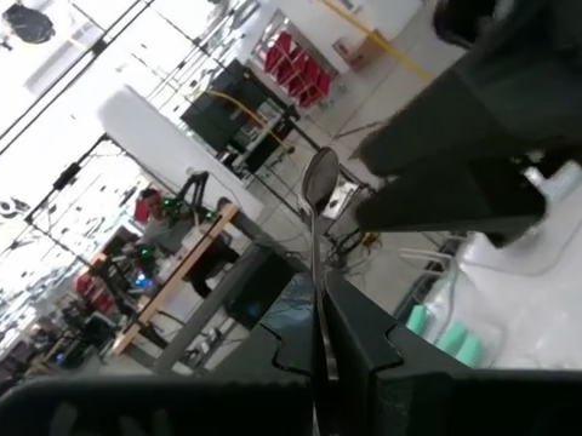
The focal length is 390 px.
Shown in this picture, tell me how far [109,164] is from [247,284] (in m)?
1.775

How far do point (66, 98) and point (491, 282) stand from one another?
11.974 ft

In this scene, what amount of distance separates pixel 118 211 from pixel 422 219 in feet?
11.935

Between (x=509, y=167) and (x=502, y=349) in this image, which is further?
(x=502, y=349)

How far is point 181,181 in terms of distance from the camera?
11.123 feet

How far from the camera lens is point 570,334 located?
1.221 ft

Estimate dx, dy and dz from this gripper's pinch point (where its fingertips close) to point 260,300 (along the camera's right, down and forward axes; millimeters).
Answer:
(-211, 524, 2456)

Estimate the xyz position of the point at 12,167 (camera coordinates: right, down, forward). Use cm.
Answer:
(-234.3, -42.4, 323.7)

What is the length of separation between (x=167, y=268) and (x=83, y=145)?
4.635ft

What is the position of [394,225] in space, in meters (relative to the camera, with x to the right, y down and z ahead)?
(0.041, 0.003, 0.157)

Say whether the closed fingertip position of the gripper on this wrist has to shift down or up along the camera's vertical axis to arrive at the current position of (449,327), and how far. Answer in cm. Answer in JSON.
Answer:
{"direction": "down", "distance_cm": 11.6}

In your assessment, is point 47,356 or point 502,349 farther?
point 47,356

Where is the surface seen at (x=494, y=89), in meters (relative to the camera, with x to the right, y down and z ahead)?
(0.058, -0.037, 0.113)

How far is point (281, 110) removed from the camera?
2626mm

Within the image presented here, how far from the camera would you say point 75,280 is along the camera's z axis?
3494mm

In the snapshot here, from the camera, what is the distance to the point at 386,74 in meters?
4.754

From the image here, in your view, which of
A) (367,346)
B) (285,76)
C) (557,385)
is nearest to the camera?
(557,385)

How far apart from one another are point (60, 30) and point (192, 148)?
1.363 meters

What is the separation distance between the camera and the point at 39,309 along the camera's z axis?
348.5 centimetres

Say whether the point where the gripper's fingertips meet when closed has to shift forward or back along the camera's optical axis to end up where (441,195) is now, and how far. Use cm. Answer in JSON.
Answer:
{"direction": "forward", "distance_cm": 5.4}

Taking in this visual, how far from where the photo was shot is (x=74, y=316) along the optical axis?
11.595 feet

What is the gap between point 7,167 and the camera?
10.598ft

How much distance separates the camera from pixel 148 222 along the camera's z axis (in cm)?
310.2

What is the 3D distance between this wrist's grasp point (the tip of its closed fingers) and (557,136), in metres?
0.079

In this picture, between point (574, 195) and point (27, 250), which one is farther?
point (27, 250)

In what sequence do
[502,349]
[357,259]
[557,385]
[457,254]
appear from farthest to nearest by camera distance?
1. [357,259]
2. [457,254]
3. [502,349]
4. [557,385]

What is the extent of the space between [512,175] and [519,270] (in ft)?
1.164
